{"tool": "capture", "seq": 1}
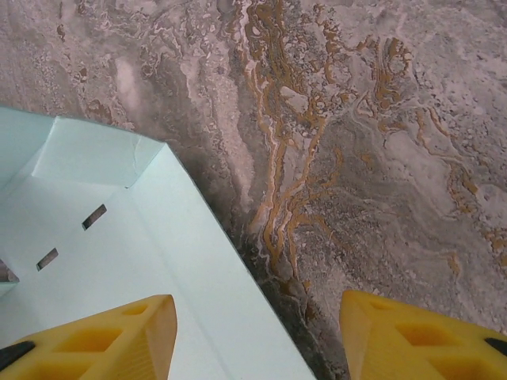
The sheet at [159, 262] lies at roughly 155mm from the camera.
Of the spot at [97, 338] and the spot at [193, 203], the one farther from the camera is the spot at [193, 203].
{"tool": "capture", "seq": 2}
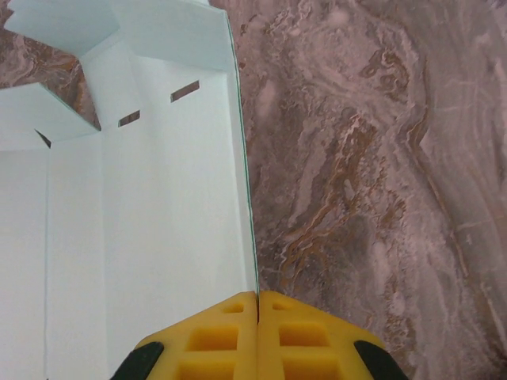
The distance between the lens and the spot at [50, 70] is 216mm.
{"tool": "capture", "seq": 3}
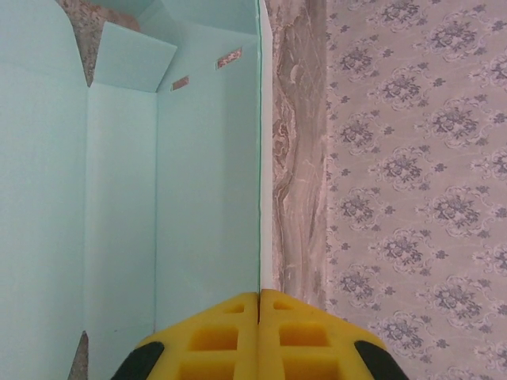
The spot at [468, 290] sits 385mm from the camera.
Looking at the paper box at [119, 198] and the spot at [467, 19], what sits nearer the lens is the paper box at [119, 198].
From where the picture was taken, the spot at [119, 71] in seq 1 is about 177mm away.
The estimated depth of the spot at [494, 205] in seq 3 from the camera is 373mm.
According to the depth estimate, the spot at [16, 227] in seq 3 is 146mm from the camera.
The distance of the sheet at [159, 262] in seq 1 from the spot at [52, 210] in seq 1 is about 82mm.
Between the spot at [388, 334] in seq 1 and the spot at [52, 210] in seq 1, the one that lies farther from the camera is the spot at [52, 210] in seq 1.
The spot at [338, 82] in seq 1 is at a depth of 140mm.
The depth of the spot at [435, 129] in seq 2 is 274mm.
